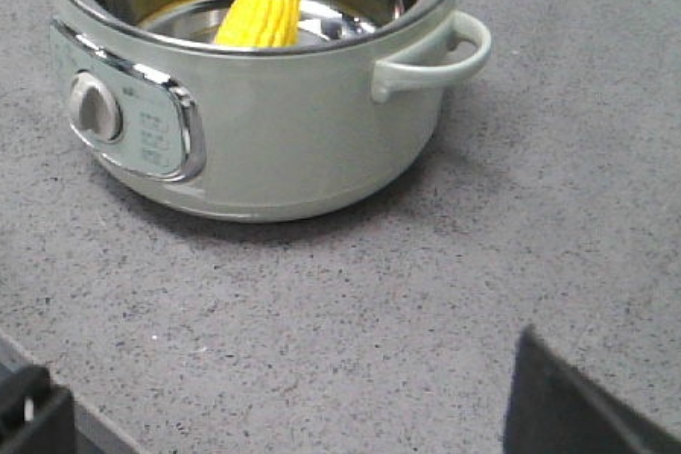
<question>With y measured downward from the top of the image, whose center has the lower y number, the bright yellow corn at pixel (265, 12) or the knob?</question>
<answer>The bright yellow corn.</answer>
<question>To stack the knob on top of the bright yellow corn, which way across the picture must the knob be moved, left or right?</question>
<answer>Right.</answer>
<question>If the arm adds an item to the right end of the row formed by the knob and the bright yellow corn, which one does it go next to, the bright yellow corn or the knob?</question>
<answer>The bright yellow corn.</answer>
